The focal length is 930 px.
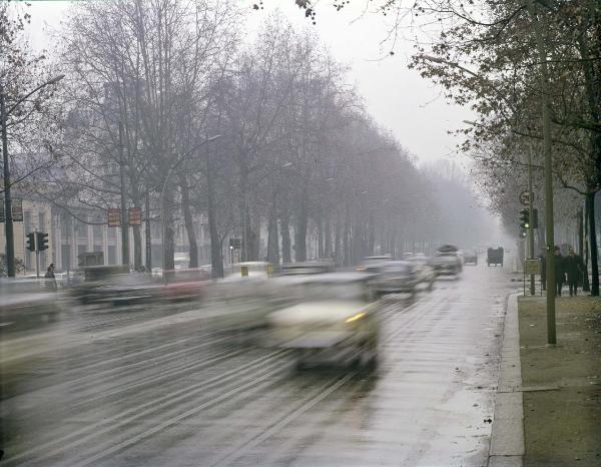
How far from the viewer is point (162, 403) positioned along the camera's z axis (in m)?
11.4

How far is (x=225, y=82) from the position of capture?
57.5m

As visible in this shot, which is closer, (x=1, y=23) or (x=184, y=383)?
(x=184, y=383)

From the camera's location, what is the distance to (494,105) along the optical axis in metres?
22.9

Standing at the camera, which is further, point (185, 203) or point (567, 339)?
point (185, 203)

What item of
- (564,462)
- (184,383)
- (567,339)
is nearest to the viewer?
(564,462)

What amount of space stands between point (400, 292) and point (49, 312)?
89.3ft

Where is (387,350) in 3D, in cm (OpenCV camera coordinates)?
(165, 223, 1770)

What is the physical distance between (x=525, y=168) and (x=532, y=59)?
64.8ft

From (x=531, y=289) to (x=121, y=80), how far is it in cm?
3105

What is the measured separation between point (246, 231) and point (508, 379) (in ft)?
171

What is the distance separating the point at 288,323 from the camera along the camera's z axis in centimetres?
1952

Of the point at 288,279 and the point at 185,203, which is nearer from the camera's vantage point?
the point at 288,279

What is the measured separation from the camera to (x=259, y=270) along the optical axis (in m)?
31.5

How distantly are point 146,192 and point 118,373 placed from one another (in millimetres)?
41287

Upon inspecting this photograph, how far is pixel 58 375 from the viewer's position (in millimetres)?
14625

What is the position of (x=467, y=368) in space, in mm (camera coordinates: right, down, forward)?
(2673, 2159, 14875)

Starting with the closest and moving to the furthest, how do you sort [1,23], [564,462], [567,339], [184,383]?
1. [564,462]
2. [184,383]
3. [567,339]
4. [1,23]

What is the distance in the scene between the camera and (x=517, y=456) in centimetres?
784

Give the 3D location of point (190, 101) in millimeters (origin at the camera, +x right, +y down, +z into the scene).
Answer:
(-6673, -8013, 56469)

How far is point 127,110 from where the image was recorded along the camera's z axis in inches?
2274

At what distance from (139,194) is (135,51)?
8.61m

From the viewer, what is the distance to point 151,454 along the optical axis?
834 centimetres
